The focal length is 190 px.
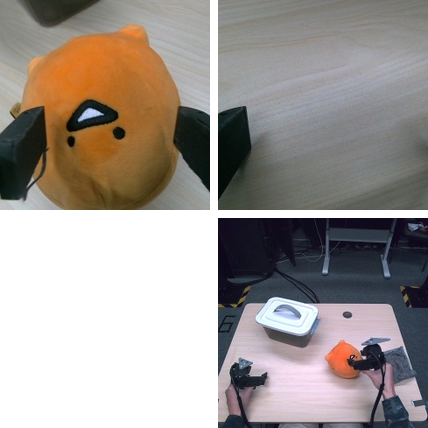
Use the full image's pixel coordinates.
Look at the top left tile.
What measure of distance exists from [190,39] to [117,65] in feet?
0.651

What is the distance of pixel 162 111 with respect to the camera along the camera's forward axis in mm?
99

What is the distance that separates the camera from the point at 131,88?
3.85 inches

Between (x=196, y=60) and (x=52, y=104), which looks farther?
(x=196, y=60)

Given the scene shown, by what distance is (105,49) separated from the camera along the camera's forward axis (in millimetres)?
107

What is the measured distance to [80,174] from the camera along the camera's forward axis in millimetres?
95

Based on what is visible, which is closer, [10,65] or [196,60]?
[196,60]

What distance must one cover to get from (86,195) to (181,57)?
21.0 centimetres

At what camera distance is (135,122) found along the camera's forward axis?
0.313 feet

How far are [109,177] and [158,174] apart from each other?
26 millimetres

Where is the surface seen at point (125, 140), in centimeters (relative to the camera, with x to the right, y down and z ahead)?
(1.0, 1.7, 9.4)

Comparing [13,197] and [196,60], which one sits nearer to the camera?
[13,197]

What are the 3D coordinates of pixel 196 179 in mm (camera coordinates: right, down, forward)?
(83, 68, 177)

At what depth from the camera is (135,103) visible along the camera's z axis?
0.097 m

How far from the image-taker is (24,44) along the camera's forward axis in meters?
0.284

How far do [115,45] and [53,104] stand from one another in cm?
4.9

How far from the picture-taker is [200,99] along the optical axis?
0.702 feet
